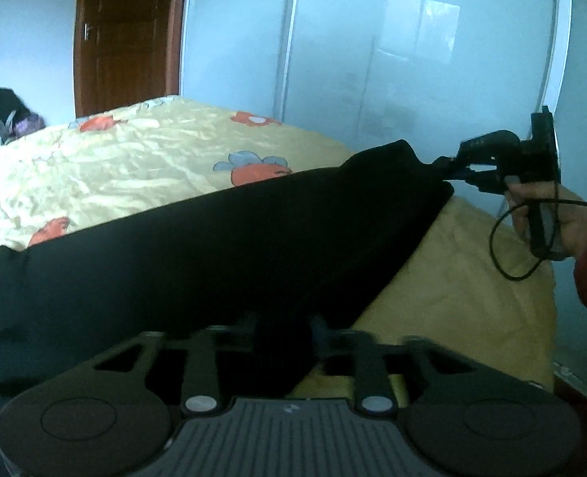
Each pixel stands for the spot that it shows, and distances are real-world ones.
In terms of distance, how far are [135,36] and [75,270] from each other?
248.0 centimetres

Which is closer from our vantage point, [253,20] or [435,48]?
[435,48]

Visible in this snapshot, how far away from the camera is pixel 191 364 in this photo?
0.239ft

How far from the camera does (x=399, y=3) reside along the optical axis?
0.532m

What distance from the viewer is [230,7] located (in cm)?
89.9

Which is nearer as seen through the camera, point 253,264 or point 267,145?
point 253,264

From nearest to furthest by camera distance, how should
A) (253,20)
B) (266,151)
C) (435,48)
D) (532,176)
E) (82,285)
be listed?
(82,285)
(532,176)
(266,151)
(435,48)
(253,20)

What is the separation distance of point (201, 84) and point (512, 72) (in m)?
1.209

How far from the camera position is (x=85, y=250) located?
0.193m

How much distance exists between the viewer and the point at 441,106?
1.941ft

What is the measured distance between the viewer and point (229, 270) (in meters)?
0.206

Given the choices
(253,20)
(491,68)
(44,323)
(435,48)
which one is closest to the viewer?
(44,323)

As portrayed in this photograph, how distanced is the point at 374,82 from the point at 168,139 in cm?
54.0

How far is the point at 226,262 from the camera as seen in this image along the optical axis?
21.2 centimetres

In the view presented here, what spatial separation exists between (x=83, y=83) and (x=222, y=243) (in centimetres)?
235.5

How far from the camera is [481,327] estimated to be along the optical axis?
19.2 centimetres

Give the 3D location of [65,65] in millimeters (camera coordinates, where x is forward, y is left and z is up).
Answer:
(1442, 1681, 1300)

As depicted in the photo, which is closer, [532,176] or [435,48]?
[532,176]

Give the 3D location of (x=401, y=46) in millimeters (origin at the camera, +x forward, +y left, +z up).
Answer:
(589, -264, 473)

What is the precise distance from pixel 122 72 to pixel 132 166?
2212 millimetres

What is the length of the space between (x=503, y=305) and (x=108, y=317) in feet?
1.002

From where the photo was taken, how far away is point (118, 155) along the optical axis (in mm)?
365

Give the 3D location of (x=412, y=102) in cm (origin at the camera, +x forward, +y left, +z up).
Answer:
(63.6, -29.0, 33.2)
